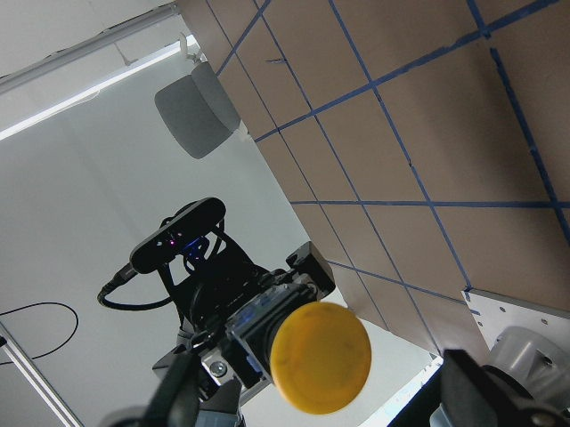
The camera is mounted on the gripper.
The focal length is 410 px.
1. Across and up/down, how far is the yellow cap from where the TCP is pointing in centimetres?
0.1 centimeters to the right, 0.5 centimeters up
